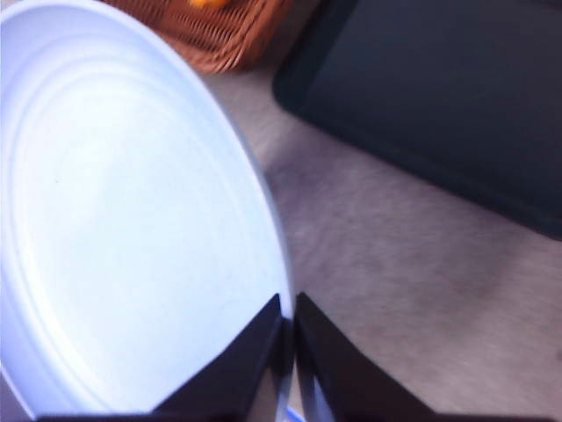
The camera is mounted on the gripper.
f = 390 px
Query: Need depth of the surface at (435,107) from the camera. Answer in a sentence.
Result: The surface at (435,107) appears at a camera distance of 11.6 in.
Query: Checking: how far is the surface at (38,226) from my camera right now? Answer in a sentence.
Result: From the lens, the surface at (38,226) is about 7.5 in away.
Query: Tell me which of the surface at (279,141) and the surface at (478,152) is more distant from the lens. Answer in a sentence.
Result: For the surface at (279,141) versus the surface at (478,152), the deeper object is the surface at (279,141).
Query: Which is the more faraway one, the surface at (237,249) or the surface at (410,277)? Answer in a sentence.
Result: Between the surface at (237,249) and the surface at (410,277), the object deeper in the scene is the surface at (410,277).
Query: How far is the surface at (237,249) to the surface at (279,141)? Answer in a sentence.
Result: The actual distance between the surface at (237,249) and the surface at (279,141) is close to 8.5 in.
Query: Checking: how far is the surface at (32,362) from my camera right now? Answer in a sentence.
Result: Seen from the camera, the surface at (32,362) lies at a depth of 7.6 in.
